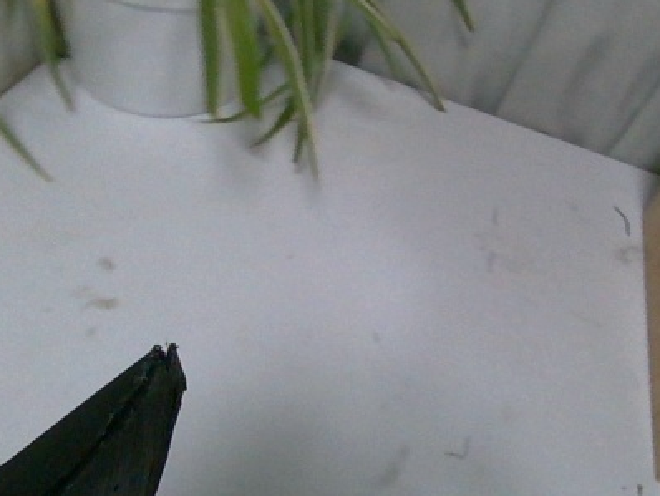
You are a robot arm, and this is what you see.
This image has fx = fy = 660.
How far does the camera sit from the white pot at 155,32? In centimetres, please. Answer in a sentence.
The white pot at 155,32 appears at a camera distance of 45.6 centimetres.

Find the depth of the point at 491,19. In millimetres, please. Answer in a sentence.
The distance between the lens and the point at 491,19 is 565 millimetres.

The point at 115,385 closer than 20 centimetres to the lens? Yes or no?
Yes.

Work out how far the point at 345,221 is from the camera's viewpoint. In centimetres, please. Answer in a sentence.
From where the picture was taken, the point at 345,221 is about 50.4 centimetres away.

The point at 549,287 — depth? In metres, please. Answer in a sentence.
The point at 549,287 sits 0.499 metres from the camera.

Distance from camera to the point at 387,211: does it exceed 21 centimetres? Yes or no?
Yes.

